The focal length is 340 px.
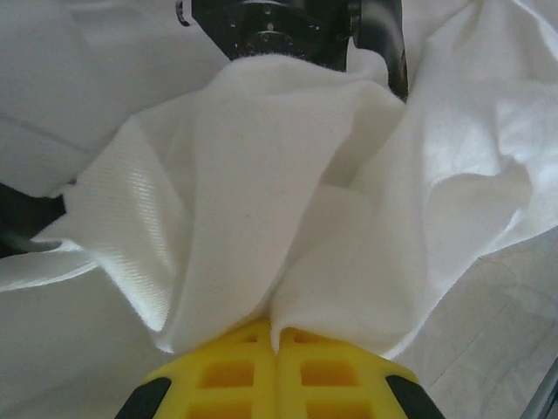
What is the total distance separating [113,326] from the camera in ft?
0.286

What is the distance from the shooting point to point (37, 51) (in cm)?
8.5

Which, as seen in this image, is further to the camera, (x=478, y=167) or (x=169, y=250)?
(x=478, y=167)

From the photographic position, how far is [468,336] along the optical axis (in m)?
0.197

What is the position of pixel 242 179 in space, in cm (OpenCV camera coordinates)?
(-0.8, -0.8, 8.9)

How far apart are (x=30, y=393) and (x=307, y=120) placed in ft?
0.306

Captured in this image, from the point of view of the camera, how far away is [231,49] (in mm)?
109

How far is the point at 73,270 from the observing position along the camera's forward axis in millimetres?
87

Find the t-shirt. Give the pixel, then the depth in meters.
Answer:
[244,175], 0.089 meters

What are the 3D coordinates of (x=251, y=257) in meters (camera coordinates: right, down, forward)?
(-0.006, 0.012, 0.091)

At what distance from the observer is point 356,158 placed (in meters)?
0.120

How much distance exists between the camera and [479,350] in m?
0.206

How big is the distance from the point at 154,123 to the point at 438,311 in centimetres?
16.4

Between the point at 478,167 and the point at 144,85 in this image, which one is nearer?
the point at 144,85

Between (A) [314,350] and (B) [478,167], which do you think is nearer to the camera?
(A) [314,350]

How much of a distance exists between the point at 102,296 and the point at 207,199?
3.6cm

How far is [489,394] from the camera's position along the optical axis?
0.215 meters

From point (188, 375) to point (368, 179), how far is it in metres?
0.082
